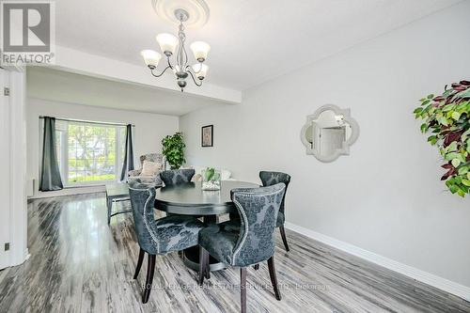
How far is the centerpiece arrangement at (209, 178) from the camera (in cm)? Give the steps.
Endpoints: (210, 167), (210, 190)
Actual size ≈ 26.4 cm
Apparent size = 190 - 167 = 23 px
Focal length ≈ 200 px
Distance from the camera = focal length · actual size / apparent size = 200 · 26.4 / 23 = 229.6 cm
